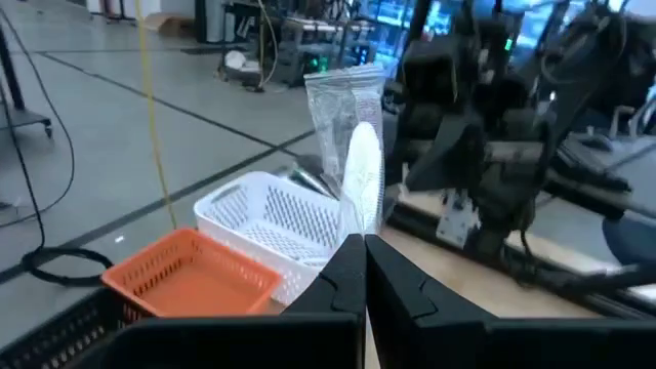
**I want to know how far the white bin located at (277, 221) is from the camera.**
about 1.8 ft

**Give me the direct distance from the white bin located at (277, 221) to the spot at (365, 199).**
about 1.4 ft

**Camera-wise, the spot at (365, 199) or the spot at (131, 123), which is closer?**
the spot at (365, 199)

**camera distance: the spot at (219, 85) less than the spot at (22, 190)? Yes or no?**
no

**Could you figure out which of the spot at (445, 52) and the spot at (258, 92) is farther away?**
the spot at (258, 92)

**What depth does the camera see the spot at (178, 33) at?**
about 19.4 ft

